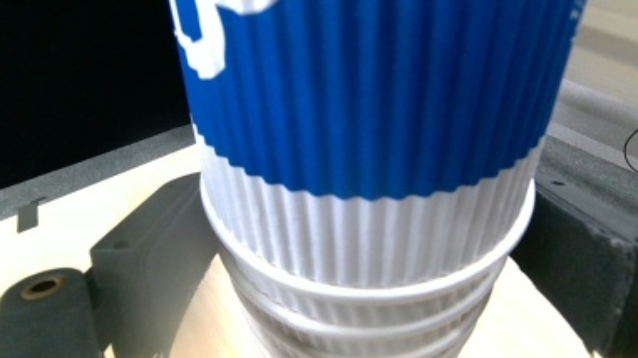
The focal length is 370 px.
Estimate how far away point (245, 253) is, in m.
0.064
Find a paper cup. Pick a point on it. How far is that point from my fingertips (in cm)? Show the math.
Where the fingertips would meet: pixel (354, 189), depth: about 11.2 cm
Paper cup: pixel (372, 74), depth: about 4.1 cm
Ahead = object depth - fingertip depth = 4.1 - 11.2 = -7.1 cm
Right of the fingertips: about -0.4 cm
Down from the fingertips: about -1.7 cm
Total distance = sqrt(ahead^2 + right^2 + down^2) = sqrt((-7.1)^2 + (-0.4)^2 + (-1.7)^2) = 7.3 cm
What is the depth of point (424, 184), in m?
0.049
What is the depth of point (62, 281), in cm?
6.1
